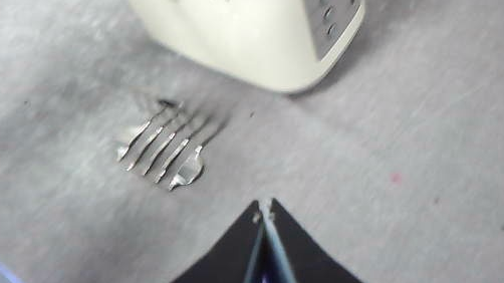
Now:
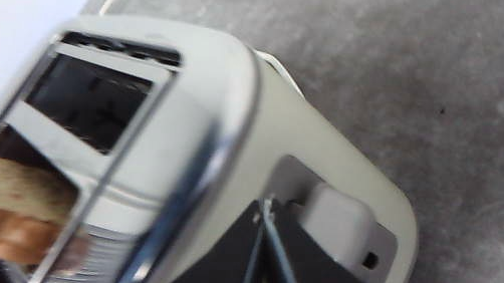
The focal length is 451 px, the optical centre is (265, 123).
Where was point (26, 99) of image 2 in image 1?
out of view
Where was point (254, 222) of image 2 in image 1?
on the gripper
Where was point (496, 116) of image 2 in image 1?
out of view
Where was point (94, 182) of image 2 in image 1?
out of view
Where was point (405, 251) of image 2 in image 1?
[361, 10]
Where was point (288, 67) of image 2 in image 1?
out of view
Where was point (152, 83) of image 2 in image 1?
out of view
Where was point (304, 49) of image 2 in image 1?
out of view
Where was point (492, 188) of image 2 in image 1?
[400, 1]
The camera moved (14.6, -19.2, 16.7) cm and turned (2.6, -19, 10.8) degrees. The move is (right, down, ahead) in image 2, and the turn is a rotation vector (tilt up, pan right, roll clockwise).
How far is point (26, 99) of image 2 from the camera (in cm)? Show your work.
In image 1: out of view, so can't triangulate
Depth: about 28.3 cm
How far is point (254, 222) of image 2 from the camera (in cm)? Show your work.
In image 1: it moves with the camera, so can't triangulate
Depth: about 11.2 cm
